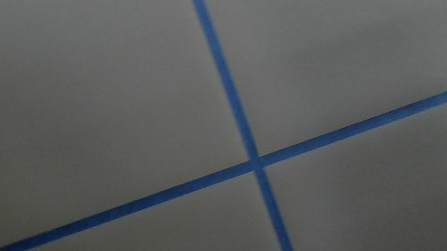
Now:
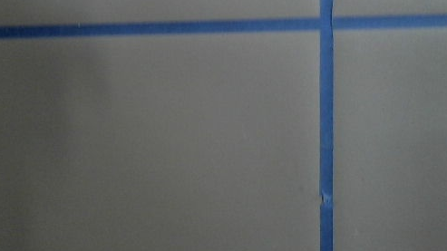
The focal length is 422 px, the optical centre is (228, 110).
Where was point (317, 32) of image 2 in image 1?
[252, 172]
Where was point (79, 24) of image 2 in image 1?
[49, 231]
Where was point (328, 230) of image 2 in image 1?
out of view
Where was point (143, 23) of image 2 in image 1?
[105, 211]
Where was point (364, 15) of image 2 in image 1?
[284, 147]
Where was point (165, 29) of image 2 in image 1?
[126, 210]
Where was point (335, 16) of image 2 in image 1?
[261, 156]
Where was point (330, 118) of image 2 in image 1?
[286, 237]
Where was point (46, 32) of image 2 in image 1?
[22, 246]
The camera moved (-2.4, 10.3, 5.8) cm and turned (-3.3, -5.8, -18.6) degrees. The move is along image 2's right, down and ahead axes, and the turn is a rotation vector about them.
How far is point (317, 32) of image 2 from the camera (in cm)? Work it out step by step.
Match in image 1: (252, 172)
Lens distortion: small
With the camera's turn undone = (252, 172) rotated by (3.3, 5.8, 18.6) degrees = (277, 159)
Shift in y = 159 - 32 = 127 px
Pixels from centre = 159 - 110 = 49 px
Depth = (focal length * move down - pixels from centre * move ahead) / shift = (422 * 10.3 - 49 * 5.8) / 127 = (4346.6 - 284.2) / 127 = 4062.4 / 127 = 32.0 cm
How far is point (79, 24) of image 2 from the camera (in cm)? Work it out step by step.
Match in image 1: (49, 231)
Lens distortion: small
With the camera's turn undone = (49, 231) rotated by (3.3, 5.8, 18.6) degrees = (75, 148)
Shift in y = 148 - 24 = 124 px
Pixels from centre = 148 - 110 = 38 px
Depth = (focal length * move down - pixels from centre * move ahead) / shift = (422 * 10.3 - 38 * 5.8) / 124 = (4346.6 - 220.4) / 124 = 4126.2 / 124 = 33.3 cm
